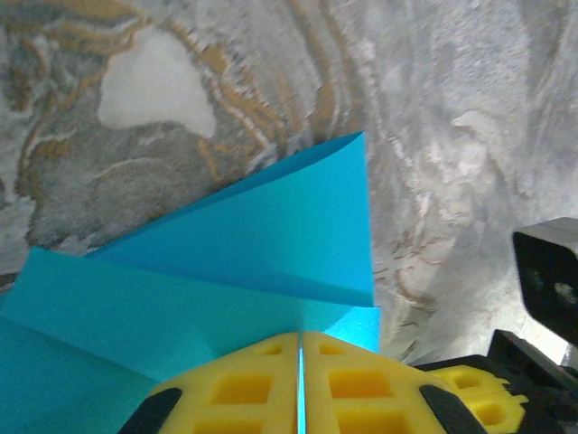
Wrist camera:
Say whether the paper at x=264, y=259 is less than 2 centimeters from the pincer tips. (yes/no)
no
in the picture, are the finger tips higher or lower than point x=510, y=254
lower
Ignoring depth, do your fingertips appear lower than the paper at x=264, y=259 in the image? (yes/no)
yes
